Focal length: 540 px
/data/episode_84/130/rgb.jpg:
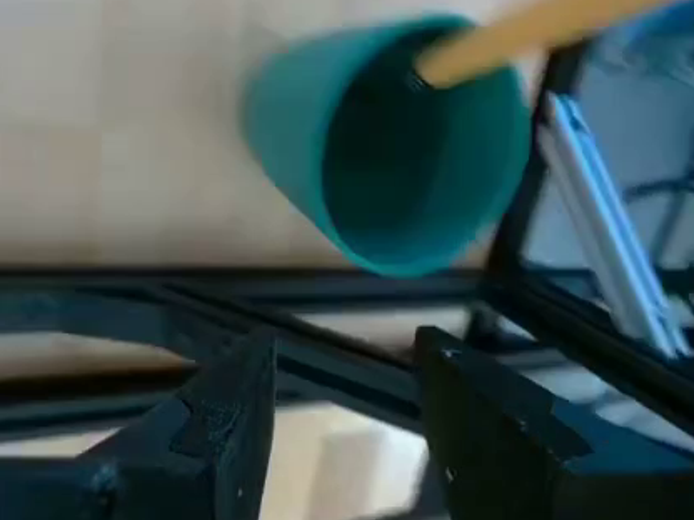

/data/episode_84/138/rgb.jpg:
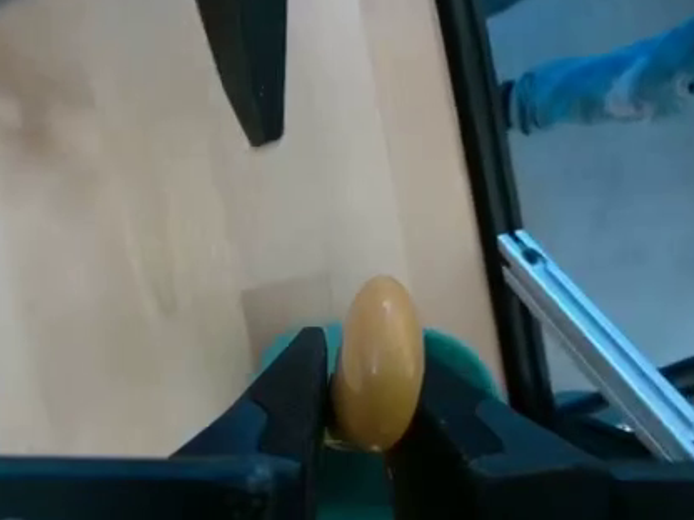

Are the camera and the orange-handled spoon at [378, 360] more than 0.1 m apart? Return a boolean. False
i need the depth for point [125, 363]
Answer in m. 0.251 m.
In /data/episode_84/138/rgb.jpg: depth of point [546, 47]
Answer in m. 1.252 m.
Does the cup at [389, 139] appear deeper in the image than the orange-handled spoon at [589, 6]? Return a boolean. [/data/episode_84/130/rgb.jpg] True
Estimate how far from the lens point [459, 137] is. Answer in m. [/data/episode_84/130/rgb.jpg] 0.214 m.
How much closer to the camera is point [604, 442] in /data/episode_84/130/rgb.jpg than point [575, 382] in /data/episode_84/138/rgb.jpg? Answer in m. 0.252 m.
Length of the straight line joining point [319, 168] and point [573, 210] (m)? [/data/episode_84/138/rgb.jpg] 1.184 m.
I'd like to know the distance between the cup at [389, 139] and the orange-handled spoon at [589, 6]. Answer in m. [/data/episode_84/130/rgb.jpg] 0.108 m.
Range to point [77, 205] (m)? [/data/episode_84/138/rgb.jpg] 0.241 m.
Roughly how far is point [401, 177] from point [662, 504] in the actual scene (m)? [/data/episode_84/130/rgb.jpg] 0.195 m.
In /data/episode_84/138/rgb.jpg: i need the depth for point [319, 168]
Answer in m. 0.295 m.
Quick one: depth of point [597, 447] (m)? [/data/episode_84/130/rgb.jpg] 0.064 m.
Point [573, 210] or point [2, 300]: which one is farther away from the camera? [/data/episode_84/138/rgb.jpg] Point [573, 210].
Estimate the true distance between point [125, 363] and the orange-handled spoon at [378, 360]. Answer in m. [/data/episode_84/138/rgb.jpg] 0.210 m.
